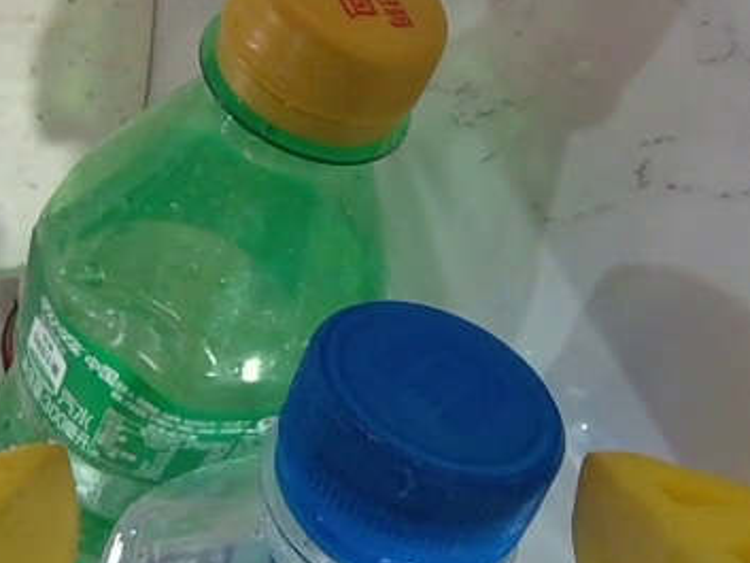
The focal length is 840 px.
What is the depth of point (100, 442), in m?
0.14
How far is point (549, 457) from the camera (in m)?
0.09
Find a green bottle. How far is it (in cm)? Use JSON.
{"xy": [198, 247], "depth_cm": 12.3}
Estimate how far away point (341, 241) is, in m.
0.13
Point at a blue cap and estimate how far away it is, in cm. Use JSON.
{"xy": [419, 440], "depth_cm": 8.5}
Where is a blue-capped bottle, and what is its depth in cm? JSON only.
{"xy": [353, 547], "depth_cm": 8.7}
